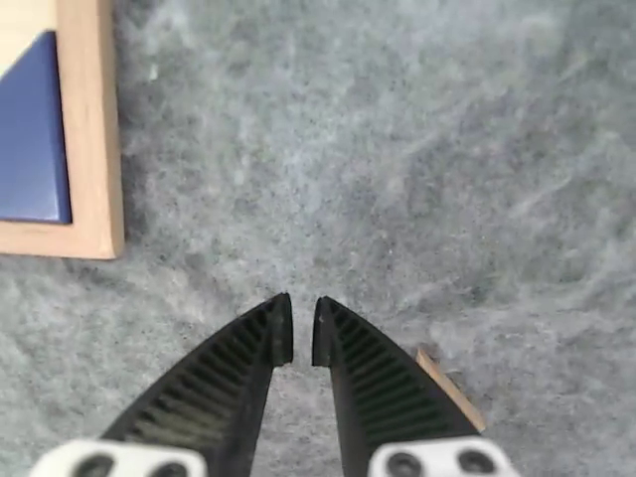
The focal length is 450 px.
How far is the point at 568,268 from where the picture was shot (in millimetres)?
144

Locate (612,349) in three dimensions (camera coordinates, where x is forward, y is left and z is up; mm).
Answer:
(153, -101, -39)

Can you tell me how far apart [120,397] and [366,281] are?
3.68 inches

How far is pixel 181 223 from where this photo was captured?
0.451 feet

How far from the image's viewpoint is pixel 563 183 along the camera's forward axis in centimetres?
13.5

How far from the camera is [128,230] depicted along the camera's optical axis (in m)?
0.137

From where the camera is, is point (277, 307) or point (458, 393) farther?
point (458, 393)

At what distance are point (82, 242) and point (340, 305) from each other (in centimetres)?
7.6

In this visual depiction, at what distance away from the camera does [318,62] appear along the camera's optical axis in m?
0.124

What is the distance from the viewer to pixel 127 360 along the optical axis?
0.152 m

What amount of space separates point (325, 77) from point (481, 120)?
0.151 ft

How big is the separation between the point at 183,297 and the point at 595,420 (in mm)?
152

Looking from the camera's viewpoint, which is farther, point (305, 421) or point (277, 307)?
point (305, 421)

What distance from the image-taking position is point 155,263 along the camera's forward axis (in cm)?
14.1

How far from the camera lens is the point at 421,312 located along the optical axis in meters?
0.148

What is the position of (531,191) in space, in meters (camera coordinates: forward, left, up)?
(0.136, -0.065, 0.013)
